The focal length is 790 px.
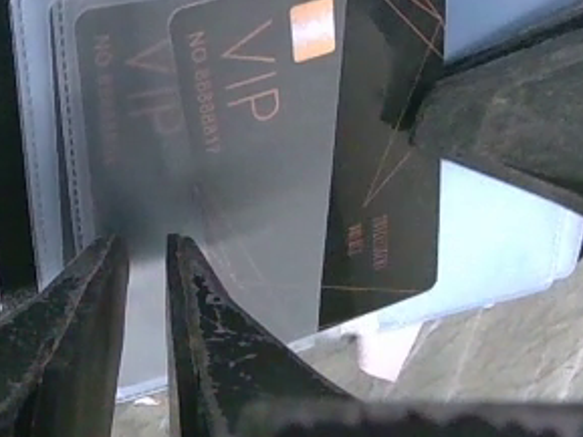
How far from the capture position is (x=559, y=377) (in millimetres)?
266

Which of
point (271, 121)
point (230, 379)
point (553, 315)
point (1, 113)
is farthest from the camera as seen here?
point (553, 315)

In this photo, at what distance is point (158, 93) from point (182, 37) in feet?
0.035

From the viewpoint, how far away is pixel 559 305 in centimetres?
24.7

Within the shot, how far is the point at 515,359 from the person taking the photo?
0.249 meters

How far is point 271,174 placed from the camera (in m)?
0.154

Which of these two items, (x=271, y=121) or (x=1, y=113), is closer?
(x=1, y=113)

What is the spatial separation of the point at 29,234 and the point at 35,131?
21mm

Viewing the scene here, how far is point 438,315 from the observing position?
20.5cm

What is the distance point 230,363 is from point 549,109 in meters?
0.085

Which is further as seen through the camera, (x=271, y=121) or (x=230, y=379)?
(x=271, y=121)

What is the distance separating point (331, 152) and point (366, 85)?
0.048ft

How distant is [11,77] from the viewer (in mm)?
124

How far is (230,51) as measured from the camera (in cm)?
13.7

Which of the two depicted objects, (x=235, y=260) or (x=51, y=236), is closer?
(x=51, y=236)

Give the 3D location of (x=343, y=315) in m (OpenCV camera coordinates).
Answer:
(0.011, 0.022, 0.186)

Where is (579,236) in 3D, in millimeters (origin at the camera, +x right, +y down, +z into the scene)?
(74, 4, 218)

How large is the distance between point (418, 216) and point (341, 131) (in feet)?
0.109

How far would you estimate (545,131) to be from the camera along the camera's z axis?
0.488 ft

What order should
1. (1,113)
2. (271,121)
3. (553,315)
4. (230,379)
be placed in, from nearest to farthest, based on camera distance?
(230,379) → (1,113) → (271,121) → (553,315)

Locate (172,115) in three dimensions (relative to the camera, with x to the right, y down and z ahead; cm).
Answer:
(-2.1, -1.8, 13.8)

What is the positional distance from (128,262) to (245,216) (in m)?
0.025

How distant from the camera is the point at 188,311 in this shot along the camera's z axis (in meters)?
0.107
